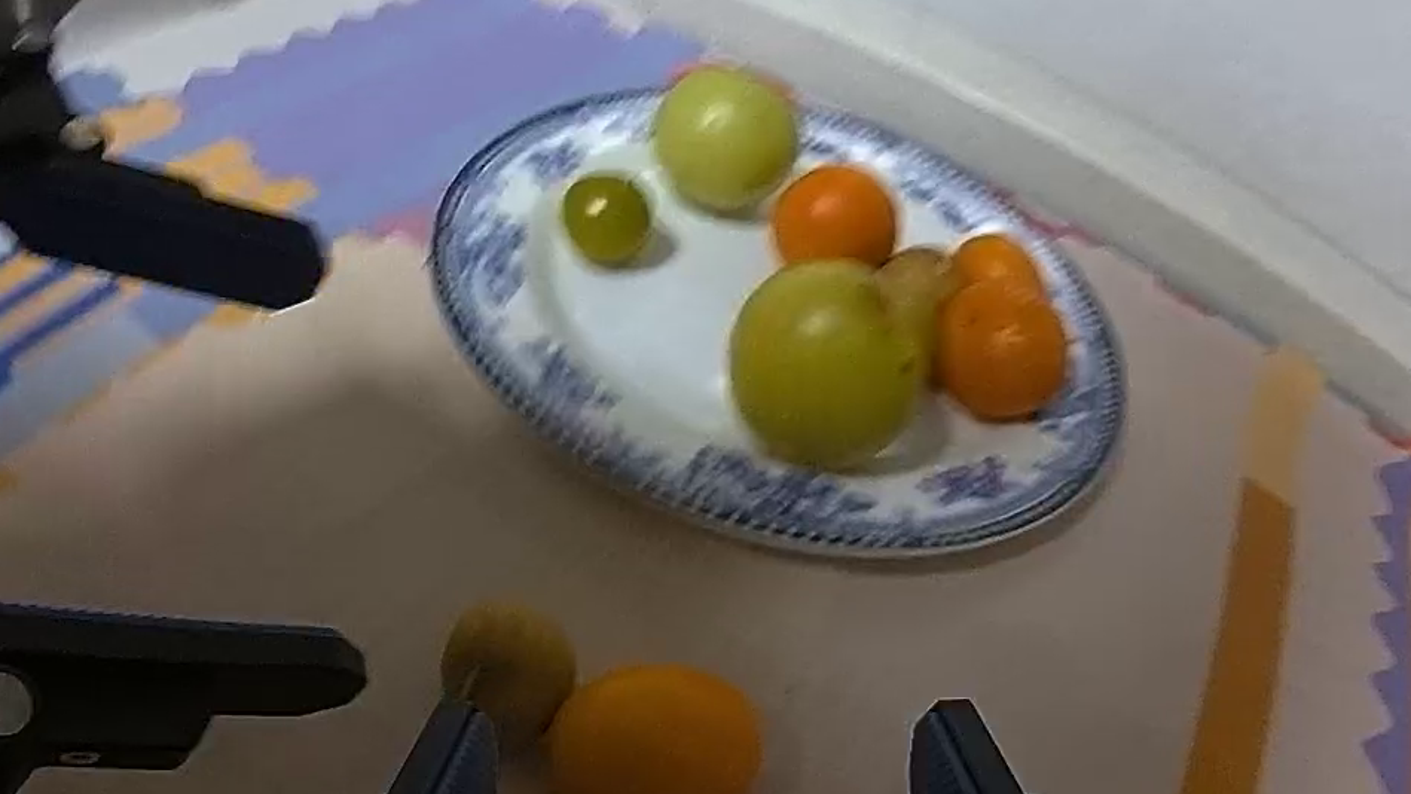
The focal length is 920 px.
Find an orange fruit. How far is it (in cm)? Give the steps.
Pixel: (834, 210)
Edges: (772, 213), (897, 217)
Apparent size = √((897 - 772)² + (217 - 213)²) = 125 px
True size ≈ 3.8 cm
Distance from the camera = focal length · true size / apparent size = 920 · 3.8 / 125 = 28.0 cm
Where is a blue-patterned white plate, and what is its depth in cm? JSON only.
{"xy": [611, 365], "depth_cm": 24.1}
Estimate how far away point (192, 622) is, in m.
0.10
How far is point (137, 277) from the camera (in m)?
0.12
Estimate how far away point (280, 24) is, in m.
0.36
